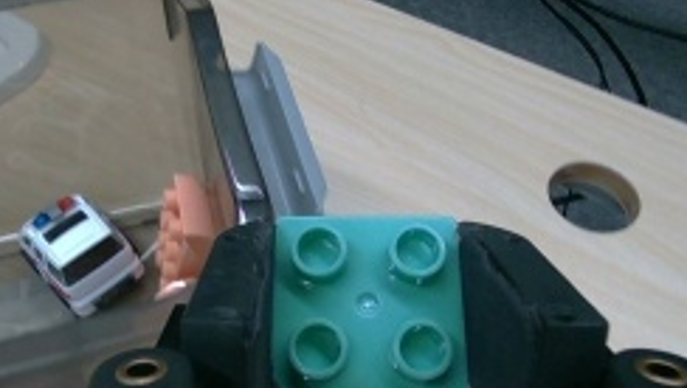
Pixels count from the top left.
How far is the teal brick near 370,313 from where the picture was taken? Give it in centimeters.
10 cm

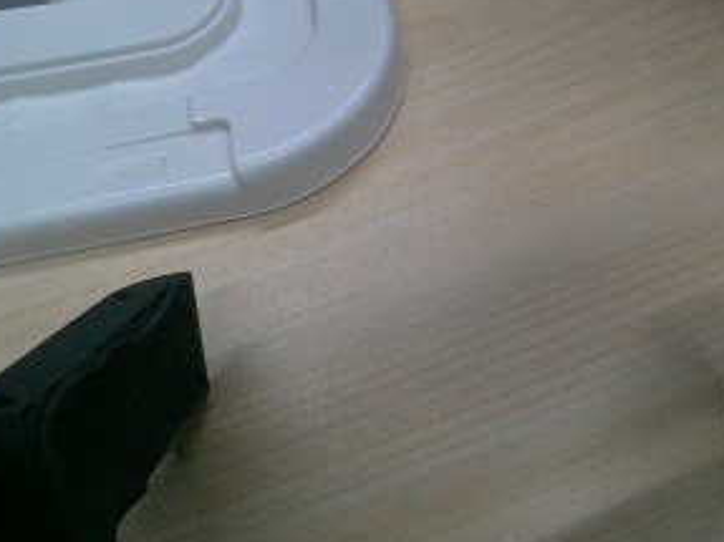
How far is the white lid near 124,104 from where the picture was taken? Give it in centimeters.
12 cm

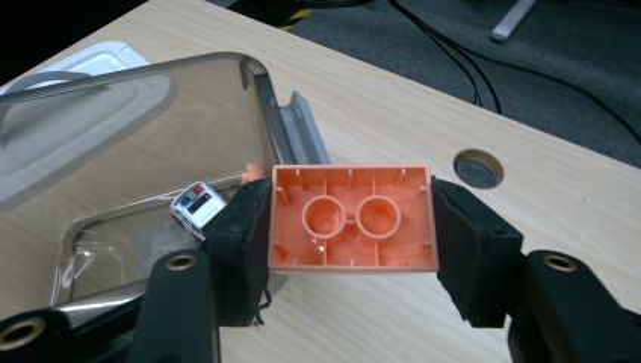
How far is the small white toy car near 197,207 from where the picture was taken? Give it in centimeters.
27 cm

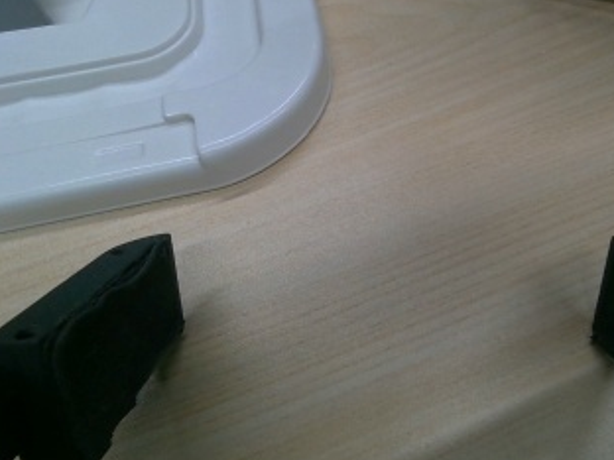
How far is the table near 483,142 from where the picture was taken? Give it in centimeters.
12 cm

